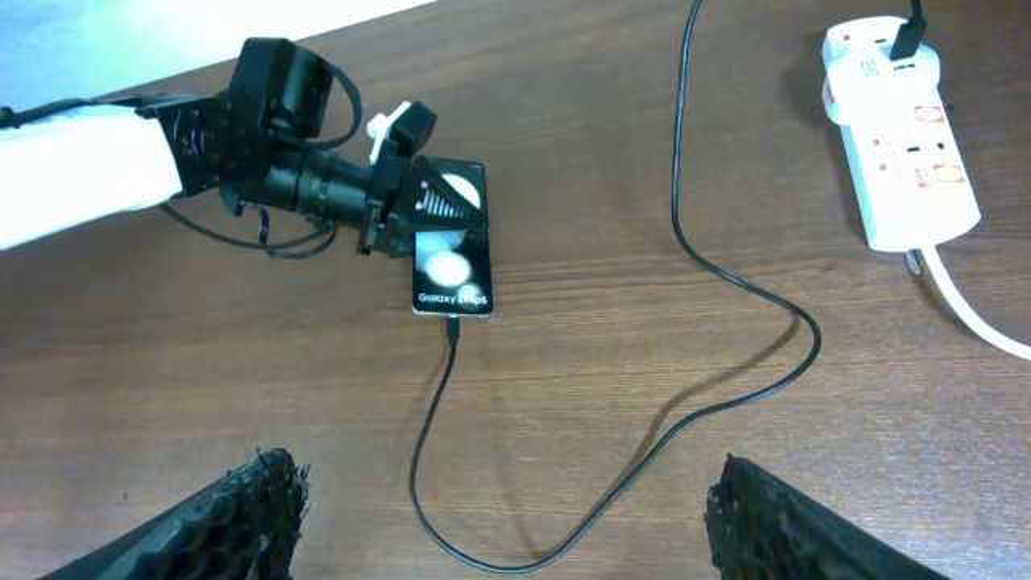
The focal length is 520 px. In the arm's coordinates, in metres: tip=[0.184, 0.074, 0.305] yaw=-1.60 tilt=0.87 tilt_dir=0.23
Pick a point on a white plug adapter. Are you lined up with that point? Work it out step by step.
White plug adapter: pixel (881, 102)
Spot straight below the gripper: (640, 504)
Offset right in the image ≈ 0.207 m
Offset up in the image ≈ 0.282 m
Image right, in the arm's axes = (cos(yaw), sin(yaw)) = (cos(-1.60), sin(-1.60)) = (-0.029, -1.000)
Image up, in the arm's axes = (-sin(yaw), cos(yaw)) = (1.000, -0.029)
Move = offset right × image right + offset up × image up = 0.207 × (-0.029, -1.000) + 0.282 × (1.000, -0.029) = (0.276, -0.215) m
Target = tip + move = (0.184, 0.074) + (0.276, -0.215) = (0.460, -0.141) m
Length of the move = √(0.276² + (-0.215)²) = 0.350 m
Lined up (within 0.02 m)? 0.350 ≥ 0.02, so no
